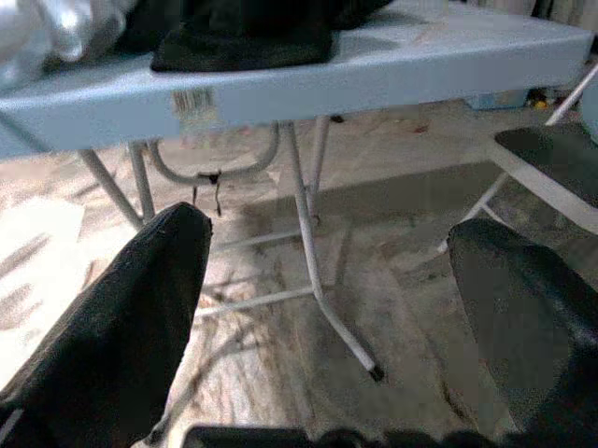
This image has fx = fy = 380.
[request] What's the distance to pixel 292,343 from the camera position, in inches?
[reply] 35.6
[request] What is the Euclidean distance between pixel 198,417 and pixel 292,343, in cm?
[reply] 25.8
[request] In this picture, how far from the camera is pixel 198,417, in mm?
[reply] 786
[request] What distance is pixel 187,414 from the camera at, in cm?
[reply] 79.1
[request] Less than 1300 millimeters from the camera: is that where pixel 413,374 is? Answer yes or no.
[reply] yes
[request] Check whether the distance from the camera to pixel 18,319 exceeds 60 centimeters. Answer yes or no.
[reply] yes
